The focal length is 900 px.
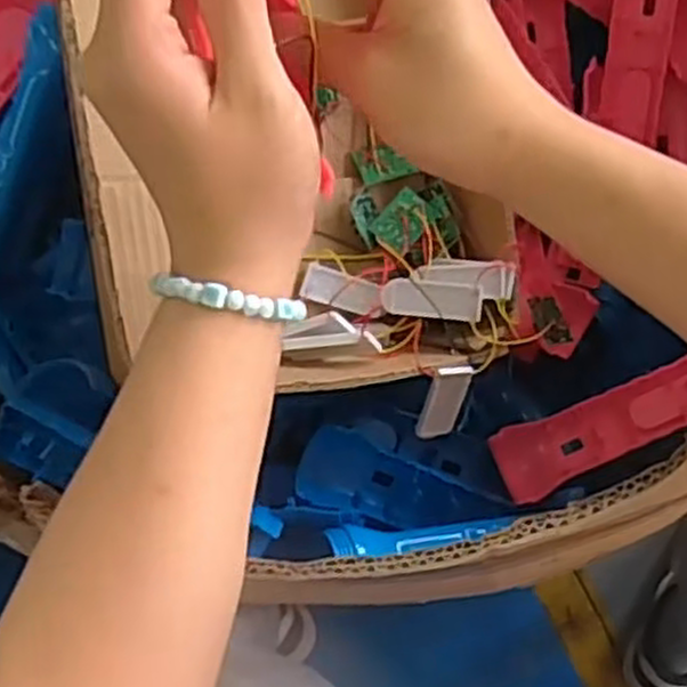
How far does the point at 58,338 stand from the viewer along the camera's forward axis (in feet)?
1.928

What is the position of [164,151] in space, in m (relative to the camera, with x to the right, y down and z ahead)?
(-0.057, -0.063, 0.309)

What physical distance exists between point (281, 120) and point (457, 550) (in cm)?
16.9

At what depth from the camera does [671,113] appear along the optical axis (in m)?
0.631

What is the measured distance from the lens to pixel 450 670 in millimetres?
1195

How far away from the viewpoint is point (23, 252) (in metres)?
0.569

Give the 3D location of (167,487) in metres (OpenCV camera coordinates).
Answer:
(-0.058, 0.049, 0.316)

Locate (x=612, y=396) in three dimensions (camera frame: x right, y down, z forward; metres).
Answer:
(0.179, 0.035, 0.575)

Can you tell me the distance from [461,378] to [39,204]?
273mm

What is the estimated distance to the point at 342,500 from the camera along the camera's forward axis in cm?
55.3

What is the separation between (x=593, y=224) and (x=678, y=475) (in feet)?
0.342

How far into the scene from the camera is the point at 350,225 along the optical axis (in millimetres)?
546

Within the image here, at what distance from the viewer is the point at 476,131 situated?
0.327m

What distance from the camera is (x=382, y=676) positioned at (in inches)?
46.28

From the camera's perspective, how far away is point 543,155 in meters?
0.325
